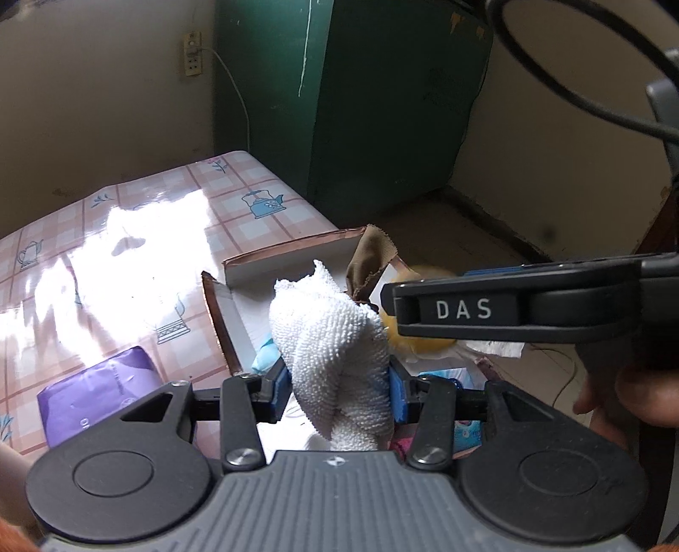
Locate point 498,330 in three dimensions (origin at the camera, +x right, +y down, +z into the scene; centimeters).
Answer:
(4.4, 1.1, 7.9)

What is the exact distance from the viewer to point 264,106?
0.722 meters

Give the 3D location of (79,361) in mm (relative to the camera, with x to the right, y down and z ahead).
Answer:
(-246, 69, 219)

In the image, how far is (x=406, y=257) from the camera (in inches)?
41.27

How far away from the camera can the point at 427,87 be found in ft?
2.479

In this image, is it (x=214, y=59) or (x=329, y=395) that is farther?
(x=214, y=59)

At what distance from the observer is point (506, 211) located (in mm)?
1143

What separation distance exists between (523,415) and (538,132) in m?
1.200

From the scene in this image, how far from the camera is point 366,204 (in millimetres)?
945

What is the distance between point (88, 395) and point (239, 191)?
0.359 m

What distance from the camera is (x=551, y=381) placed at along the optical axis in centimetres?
80.1

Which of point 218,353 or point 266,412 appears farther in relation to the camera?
point 218,353

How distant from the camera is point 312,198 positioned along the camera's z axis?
77.6 cm

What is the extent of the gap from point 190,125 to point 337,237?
940mm

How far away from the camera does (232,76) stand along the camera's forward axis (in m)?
0.765

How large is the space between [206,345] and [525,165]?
1.205 meters

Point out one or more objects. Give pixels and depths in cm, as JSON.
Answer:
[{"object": "box", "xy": [293, 254], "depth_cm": 32.2}, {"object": "purple plastic packet", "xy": [97, 390], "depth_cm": 14.5}]

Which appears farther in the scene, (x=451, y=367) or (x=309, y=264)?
(x=309, y=264)
